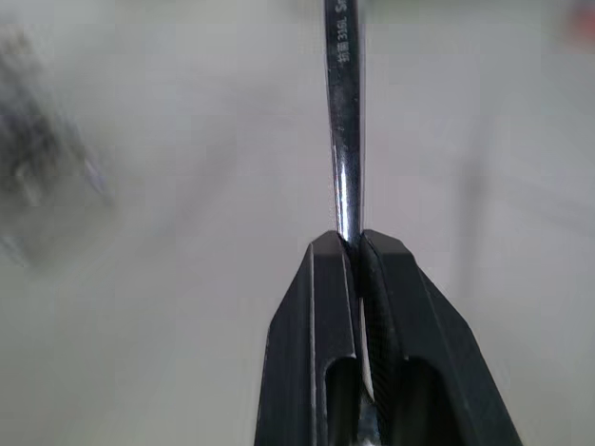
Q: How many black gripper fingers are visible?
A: Two
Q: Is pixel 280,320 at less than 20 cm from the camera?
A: yes
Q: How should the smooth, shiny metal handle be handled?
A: Firmly, so it doesn't slip
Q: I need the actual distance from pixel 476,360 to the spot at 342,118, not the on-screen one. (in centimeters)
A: roughly 6.0 cm
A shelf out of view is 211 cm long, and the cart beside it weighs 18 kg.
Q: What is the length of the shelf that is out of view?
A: 211 cm
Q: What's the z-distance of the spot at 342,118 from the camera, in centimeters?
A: roughly 9.2 cm
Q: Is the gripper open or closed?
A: Closed on a metal handle
